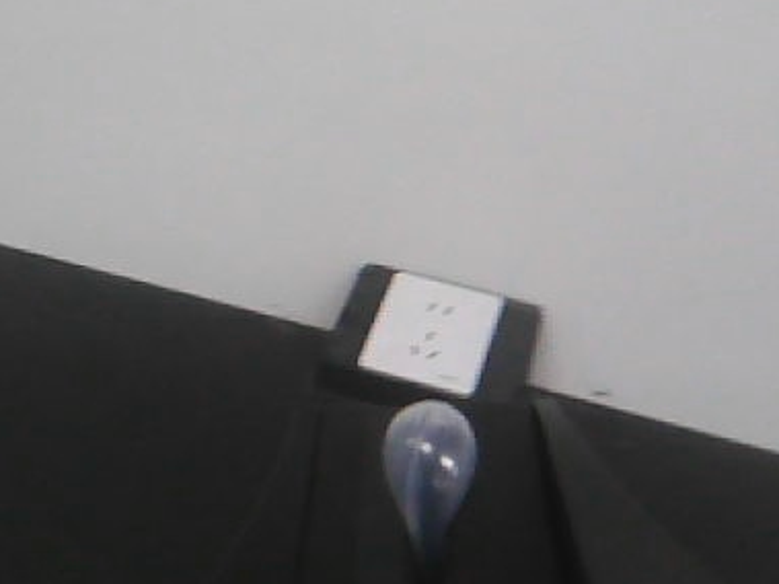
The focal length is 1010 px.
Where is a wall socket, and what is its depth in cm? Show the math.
Pixel: (432, 332)
Opposite edges: (377, 316), (488, 349)
Size in the image = √((488 - 377)² + (349 - 316)²) = 116 px
Actual size ≈ 8.7 cm
Distance from the camera = focal length · actual size / size in the image = 1010 · 8.7 / 116 = 75.8 cm
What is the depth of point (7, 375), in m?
0.706
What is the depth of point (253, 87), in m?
0.786
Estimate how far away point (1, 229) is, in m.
0.892
